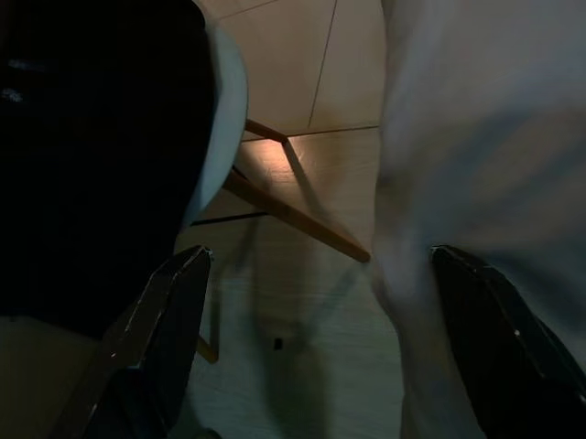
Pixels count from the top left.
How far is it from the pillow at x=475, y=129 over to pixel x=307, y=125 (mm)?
823 mm.

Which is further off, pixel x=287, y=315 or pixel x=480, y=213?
Pixel x=287, y=315.

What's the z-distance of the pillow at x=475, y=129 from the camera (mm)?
109 mm.

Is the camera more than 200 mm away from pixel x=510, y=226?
No.

